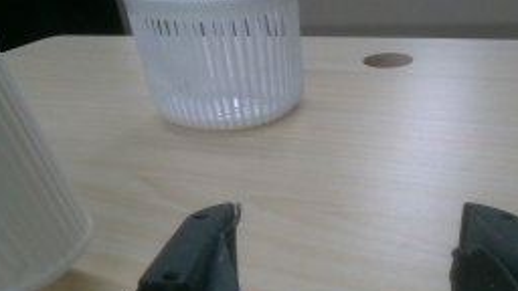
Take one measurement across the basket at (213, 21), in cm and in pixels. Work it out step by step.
Real size ≈ 11.7 cm
Edge pixels: (139, 49), (299, 41)
Size in the image = sqrt((299 - 139)^2 + (49 - 41)^2) = 160 px
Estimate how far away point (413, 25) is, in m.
1.572
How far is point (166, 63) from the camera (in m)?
0.314
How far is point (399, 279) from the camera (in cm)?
19.8
